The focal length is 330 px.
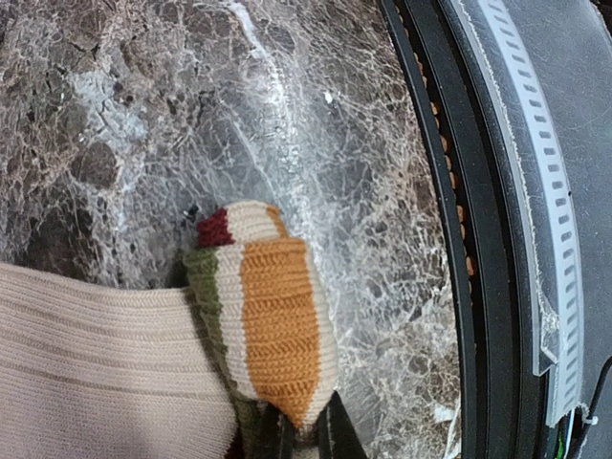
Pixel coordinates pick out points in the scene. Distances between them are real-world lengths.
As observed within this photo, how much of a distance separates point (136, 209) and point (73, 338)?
4.6 centimetres

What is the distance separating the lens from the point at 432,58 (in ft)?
0.460

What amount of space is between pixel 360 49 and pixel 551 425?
252 mm

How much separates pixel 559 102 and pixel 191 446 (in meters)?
0.296

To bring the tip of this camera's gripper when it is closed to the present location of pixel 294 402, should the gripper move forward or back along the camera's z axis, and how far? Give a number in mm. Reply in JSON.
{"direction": "back", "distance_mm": 18}

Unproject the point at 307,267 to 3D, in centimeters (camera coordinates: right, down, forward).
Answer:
(0.2, 0.9, 8.2)

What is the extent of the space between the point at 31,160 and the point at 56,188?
16mm

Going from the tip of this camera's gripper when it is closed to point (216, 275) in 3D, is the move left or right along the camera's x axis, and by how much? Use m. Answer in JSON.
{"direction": "left", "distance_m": 0.022}

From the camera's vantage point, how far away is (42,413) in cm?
7.4

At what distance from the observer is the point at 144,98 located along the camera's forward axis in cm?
9.9

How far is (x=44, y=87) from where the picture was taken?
8.7 centimetres

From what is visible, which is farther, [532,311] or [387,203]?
[532,311]

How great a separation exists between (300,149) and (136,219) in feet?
0.200

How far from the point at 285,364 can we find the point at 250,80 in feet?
0.314

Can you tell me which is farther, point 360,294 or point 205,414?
point 360,294

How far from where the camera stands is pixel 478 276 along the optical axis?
13.5cm

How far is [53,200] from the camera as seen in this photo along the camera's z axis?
0.286 ft

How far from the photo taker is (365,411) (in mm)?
112

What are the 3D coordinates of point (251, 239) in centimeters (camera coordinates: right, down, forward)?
(-1.1, 0.2, 8.0)

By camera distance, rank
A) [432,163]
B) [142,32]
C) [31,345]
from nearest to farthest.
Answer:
[31,345] < [142,32] < [432,163]

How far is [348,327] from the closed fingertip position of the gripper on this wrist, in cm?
3.2

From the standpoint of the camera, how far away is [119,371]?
8.5 centimetres

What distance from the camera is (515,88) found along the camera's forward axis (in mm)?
157

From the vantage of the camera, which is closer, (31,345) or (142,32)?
(31,345)

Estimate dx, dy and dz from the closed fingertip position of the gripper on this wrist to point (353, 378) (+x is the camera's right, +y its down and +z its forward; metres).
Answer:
(0.018, 0.000, 0.019)

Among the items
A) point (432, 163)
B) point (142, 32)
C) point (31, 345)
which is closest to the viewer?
point (31, 345)

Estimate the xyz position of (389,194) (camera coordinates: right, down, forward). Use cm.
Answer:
(3.5, -1.4, 12.3)
